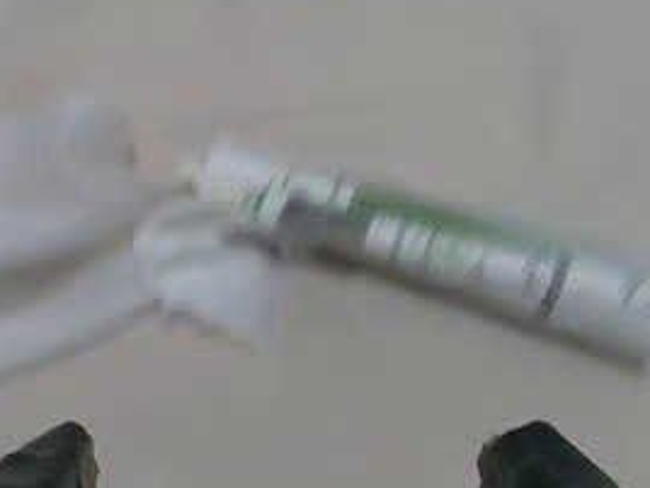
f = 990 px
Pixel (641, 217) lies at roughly 30 cm from the camera.
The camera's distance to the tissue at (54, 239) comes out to 29 cm.
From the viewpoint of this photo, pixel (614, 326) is 27 cm away.
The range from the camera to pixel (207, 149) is 31 cm.
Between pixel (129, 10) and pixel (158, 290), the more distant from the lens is pixel (129, 10).
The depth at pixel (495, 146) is 31 cm.
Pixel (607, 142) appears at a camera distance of 32 cm.
